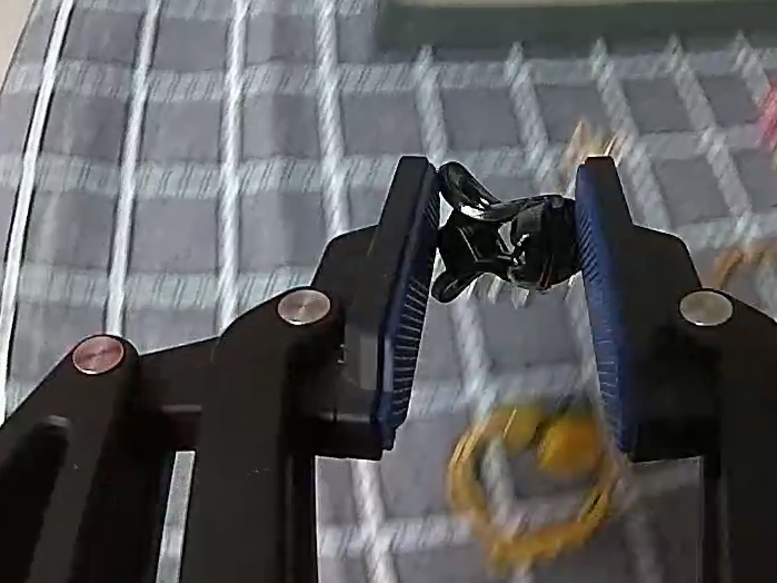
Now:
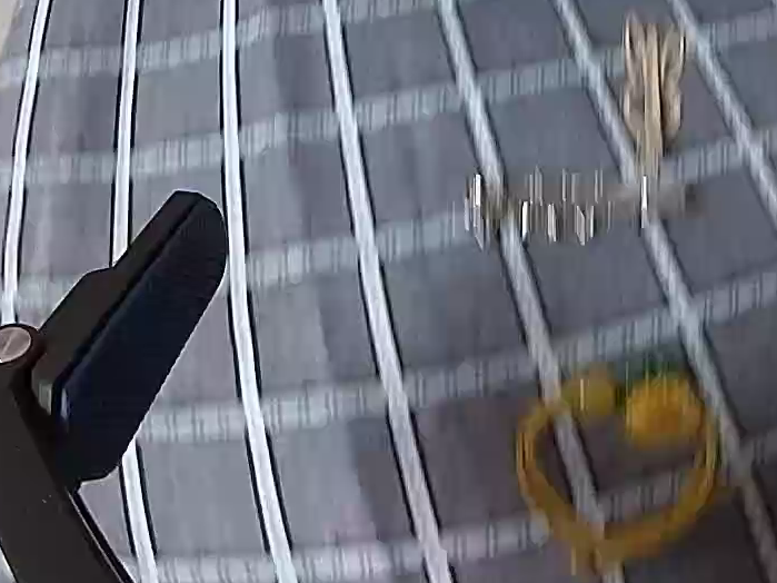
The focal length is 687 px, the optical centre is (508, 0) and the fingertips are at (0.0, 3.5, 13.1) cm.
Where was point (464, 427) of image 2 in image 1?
[409, 439]
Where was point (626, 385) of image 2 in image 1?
[544, 421]
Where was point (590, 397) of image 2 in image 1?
[515, 426]
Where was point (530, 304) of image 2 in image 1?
[472, 347]
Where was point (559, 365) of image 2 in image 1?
[493, 398]
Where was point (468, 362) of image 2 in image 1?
[418, 387]
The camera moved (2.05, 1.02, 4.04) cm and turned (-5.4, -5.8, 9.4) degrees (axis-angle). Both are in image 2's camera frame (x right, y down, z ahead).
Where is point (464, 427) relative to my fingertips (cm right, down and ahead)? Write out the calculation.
Match in image 1: (409, 439)
Lens distortion: large, but it mostly cancels out here
Corrected for the turn = (409, 439) rotated by (5.4, 5.8, -9.4) degrees = (546, 355)
Parallax in x = 546 − 464 = 82 px
Pixels from centre = 546 − 508 = 38 px
Depth = (focal length × move right − pixels from centre × move ahead) ÷ parallax = (687 × 2.05 − 38 × 4.04) ÷ 82 = (1408.35 − 153.52) ÷ 82 = 1254.83 ÷ 82 = 15.3 cm
Right of the camera ≈ -1.2 cm
Down from the camera ≈ 11.0 cm
From the fingertips = (right, down, depth) − fingertips = (-1.2, 11.0, 15.3) − (0.0, 3.5, 13.1) = (-1.2, 7.5, 2.2) cm
If I closed now, would that point be between the fingertips? no
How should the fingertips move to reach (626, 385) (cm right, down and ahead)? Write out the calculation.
Match in image 1: (544, 421)
Lens distortion: too large to triangulate
Estimated depth ≈ 15.3 cm
Right of the camera ≈ 3.0 cm
Down from the camera ≈ 9.7 cm
From the fingertips = (right, down, depth) − fingertips = (3.0, 9.7, 15.3) − (0.0, 3.5, 13.1) = (3.0, 6.2, 2.2) cm
If I closed now, would that point be between the fingertips? no
